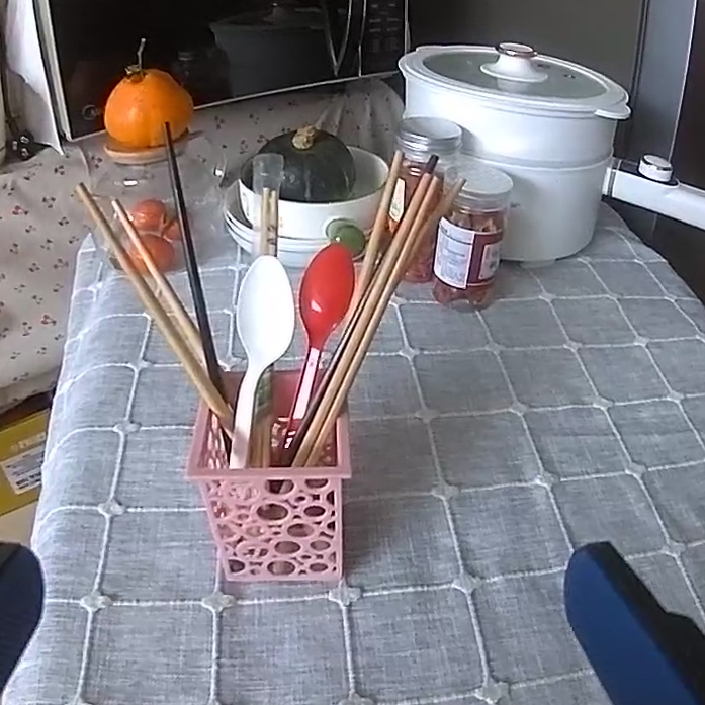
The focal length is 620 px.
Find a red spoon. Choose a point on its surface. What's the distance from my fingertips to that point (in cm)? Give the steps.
Where the fingertips would meet: pixel (300, 536), depth ≈ 13.1 cm
Red spoon: pixel (331, 273), depth ≈ 30.0 cm
Ahead = object depth - fingertip depth = 30.0 - 13.1 = 16.9 cm
Right of the fingertips ≈ 1.5 cm
Down from the fingertips ≈ -8.4 cm
Distance = sqrt(ahead^2 + right^2 + down^2) = sqrt(16.9^2 + 1.5^2 + (-8.4)^2) = 18.9 cm
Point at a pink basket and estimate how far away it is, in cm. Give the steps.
Location: (275, 520)
Edges: (202, 491), (343, 501)
Size in the image = sqrt((343 - 202)^2 + (501 - 491)^2) = 141 px
True size ≈ 6.8 cm
Depth = focal length * true size / size in the image = 620 * 6.8 / 141 = 29.9 cm
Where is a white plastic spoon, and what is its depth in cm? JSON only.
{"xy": [264, 291], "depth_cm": 30.6}
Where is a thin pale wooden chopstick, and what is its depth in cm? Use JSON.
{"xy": [218, 401], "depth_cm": 31.5}
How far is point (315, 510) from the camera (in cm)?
30.3
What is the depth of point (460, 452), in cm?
41.4
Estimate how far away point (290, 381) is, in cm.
33.3
